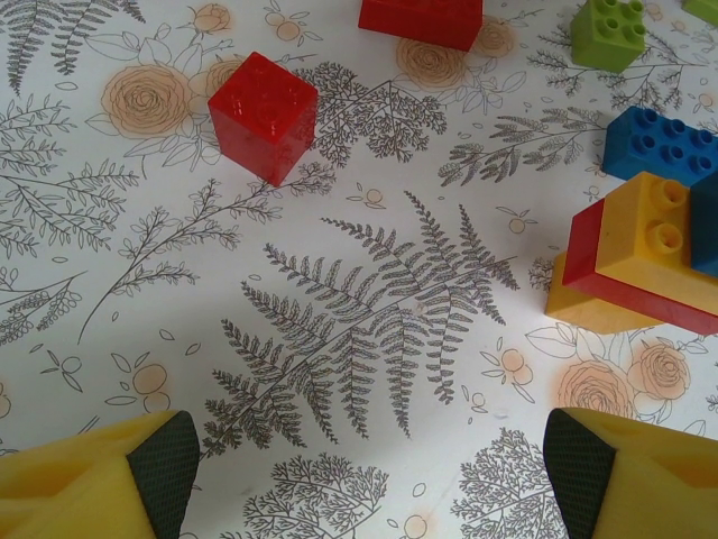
Q1. Edge to edge, how wide is the red cube seen at column 263, row 111?
(A) 3.0 cm
(B) 4.7 cm
A1. (B) 4.7 cm

Q2. What's nearer the camera in this picture, the red cube seen at column 263, row 111 or the small green brick seen at column 607, row 28?
(A) the red cube
(B) the small green brick
A2. (A) the red cube

